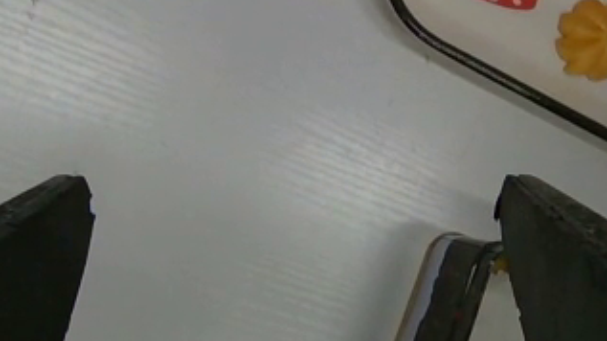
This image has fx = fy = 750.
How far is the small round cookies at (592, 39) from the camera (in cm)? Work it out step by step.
Real size ≈ 4.2 cm
Endpoints: (588, 78), (598, 0)
Size in the image = sqrt((598 - 588)^2 + (78 - 0)^2) = 79 px
Depth = focal length * real size / size in the image = 750 * 4.2 / 79 = 39.9 cm
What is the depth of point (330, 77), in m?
0.350
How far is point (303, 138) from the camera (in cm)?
34.5
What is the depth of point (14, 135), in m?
0.307
